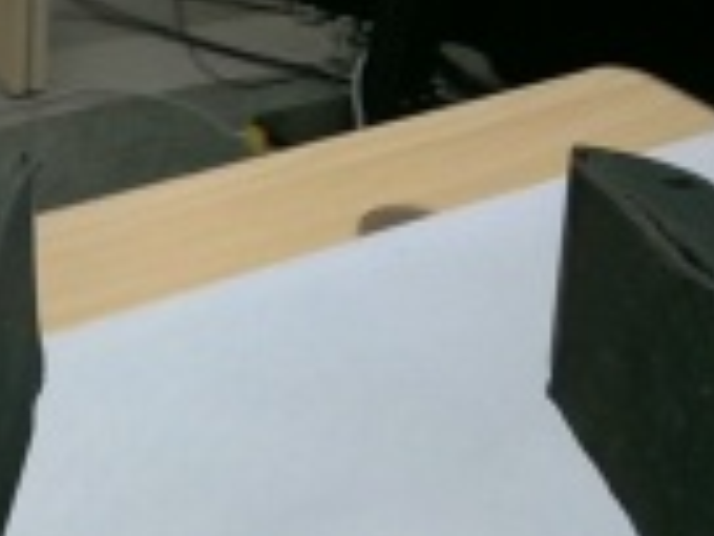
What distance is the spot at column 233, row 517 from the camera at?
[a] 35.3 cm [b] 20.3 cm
a
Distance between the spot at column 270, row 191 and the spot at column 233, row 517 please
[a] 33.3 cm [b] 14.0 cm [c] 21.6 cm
c
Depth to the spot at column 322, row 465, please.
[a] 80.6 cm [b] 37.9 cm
b
